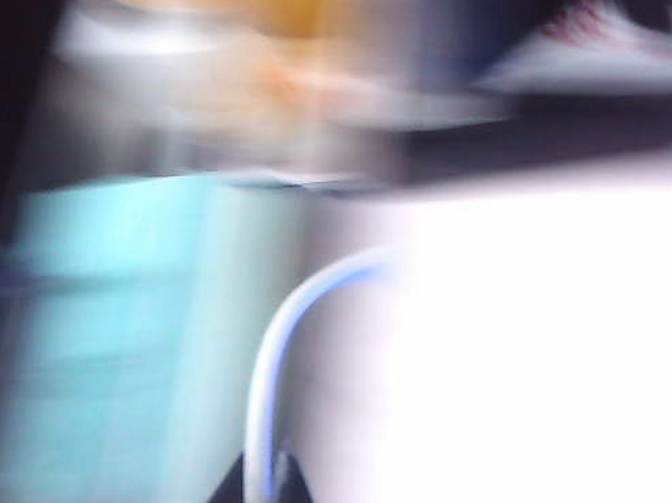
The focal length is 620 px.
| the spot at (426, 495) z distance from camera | 39.6 centimetres. |
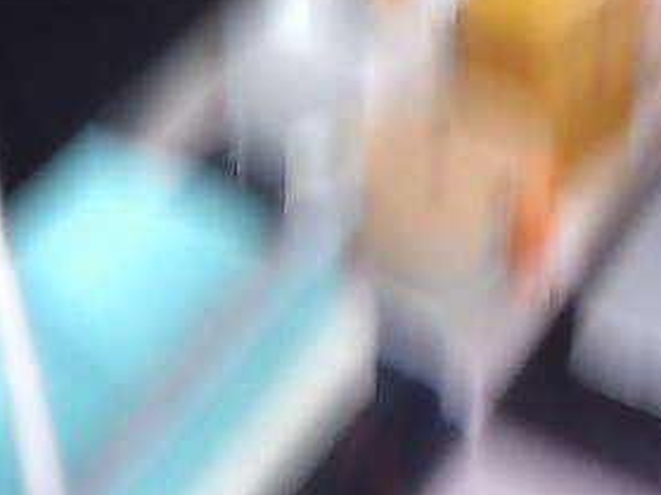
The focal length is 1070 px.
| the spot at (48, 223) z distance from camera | 48.7 centimetres. |
